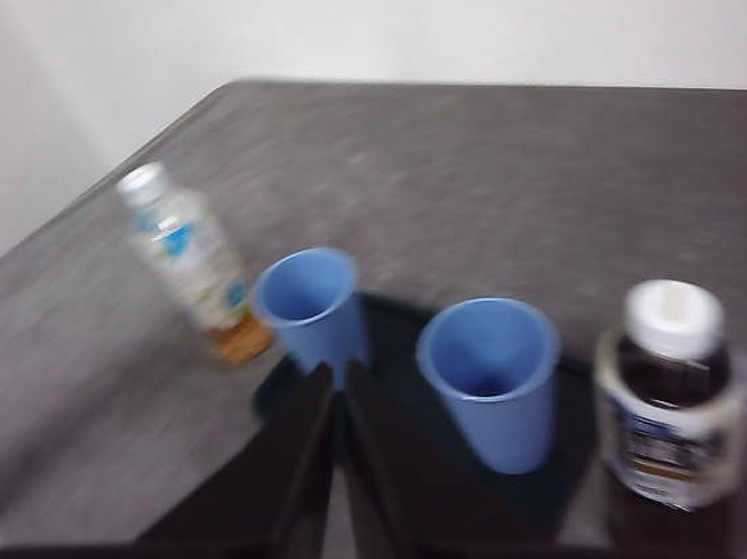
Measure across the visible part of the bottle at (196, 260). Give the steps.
Real size ≈ 6.3 cm
Edge pixels: (162, 281), (228, 243)
Size in pixels = √((228 - 162)² + (281 - 243)²) = 76 px
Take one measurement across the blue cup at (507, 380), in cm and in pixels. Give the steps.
Real size ≈ 11.6 cm
Edge pixels: (457, 304), (551, 446)
Size in pixels = √((551 - 457)² + (446 - 304)²) = 170 px
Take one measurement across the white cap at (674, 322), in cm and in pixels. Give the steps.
Real size ≈ 3.3 cm
Edge pixels: (674, 281), (674, 357)
Size in pixels = 357 - 281 = 76 px
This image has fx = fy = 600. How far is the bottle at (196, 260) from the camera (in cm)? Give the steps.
Depth = focal length × real size / size in pixels = 600 × 6.3 / 76 = 49.7 cm
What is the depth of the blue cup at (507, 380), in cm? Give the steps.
Depth = focal length × real size / size in pixels = 600 × 11.6 / 170 = 40.9 cm
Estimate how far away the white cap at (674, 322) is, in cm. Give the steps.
Depth = focal length × real size / size in pixels = 600 × 3.3 / 76 = 26.1 cm
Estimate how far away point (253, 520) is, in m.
0.070
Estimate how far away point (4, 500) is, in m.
0.531
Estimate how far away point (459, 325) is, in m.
0.417
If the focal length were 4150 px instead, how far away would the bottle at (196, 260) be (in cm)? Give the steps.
Depth = focal length × real size / size in pixels = 4150 × 6.3 / 76 = 344.0 cm
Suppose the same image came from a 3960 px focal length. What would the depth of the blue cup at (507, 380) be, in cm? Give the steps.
Depth = focal length × real size / size in pixels = 3960 × 11.6 / 170 = 270.2 cm
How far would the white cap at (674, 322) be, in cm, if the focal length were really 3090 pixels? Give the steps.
Depth = focal length × real size / size in pixels = 3090 × 3.3 / 76 = 134.2 cm
